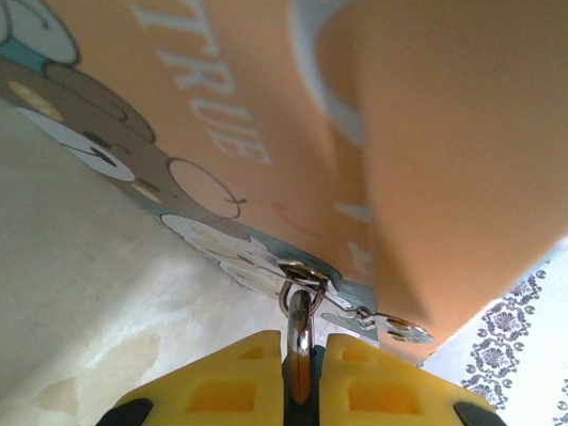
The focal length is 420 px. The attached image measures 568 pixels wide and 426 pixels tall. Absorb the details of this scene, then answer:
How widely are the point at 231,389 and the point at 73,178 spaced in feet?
0.16

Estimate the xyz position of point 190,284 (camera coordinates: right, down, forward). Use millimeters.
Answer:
(-29, 22, 133)

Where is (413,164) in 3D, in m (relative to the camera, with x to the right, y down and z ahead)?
(0.014, -0.005, 0.046)

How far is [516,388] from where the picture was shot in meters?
0.64

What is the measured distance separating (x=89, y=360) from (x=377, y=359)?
0.07 m

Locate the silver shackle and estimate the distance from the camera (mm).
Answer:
[300,332], 81 mm

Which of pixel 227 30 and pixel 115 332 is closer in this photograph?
pixel 227 30

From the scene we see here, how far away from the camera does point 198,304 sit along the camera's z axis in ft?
0.47

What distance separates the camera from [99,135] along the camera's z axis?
0.07 m

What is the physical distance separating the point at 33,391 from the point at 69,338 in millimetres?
12

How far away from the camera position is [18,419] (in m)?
0.09

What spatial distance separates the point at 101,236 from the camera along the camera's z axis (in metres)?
0.09

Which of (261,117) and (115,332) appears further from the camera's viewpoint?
(115,332)

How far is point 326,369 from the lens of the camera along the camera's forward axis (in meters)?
0.07

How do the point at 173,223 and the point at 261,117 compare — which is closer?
the point at 261,117

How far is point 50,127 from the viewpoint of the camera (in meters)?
0.07

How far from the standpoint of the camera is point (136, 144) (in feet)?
0.23

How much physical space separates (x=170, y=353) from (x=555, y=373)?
27.24 inches
